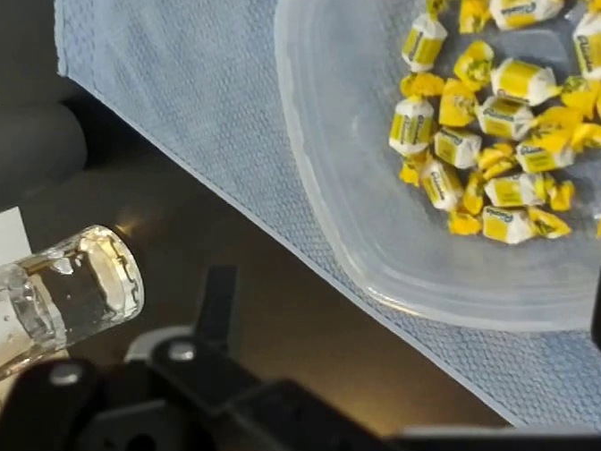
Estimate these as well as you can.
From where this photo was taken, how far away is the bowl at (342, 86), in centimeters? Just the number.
32.3
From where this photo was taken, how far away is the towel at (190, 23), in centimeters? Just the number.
41.7
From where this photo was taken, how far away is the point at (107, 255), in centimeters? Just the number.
58.1
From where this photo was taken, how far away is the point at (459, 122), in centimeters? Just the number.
30.1
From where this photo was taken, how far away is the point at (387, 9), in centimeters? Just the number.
31.0
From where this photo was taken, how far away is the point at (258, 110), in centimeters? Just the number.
40.2
